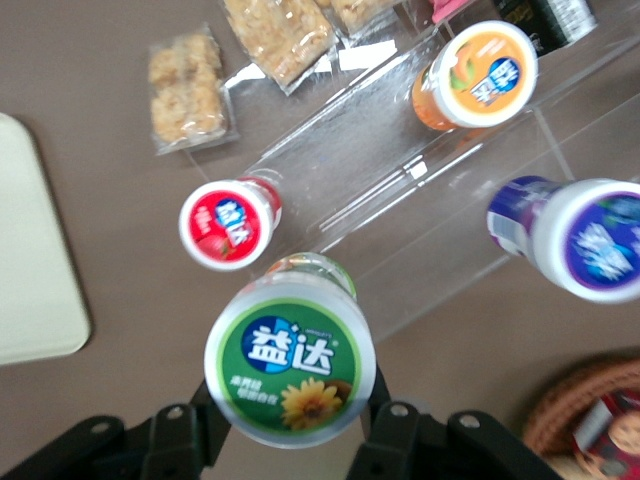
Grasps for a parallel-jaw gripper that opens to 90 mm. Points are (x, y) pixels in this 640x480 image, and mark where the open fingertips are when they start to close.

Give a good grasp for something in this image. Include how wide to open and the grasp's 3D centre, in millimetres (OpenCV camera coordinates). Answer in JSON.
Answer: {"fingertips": [[205, 169], [266, 266]], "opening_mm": 77, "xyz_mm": [-60, -14, 262]}

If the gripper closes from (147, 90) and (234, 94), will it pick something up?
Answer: Yes

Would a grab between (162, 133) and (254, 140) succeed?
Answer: No

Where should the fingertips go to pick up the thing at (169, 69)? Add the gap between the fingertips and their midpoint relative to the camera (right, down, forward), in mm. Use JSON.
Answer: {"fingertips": [[146, 99], [235, 85]], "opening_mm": 87, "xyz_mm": [-125, -139, 359]}

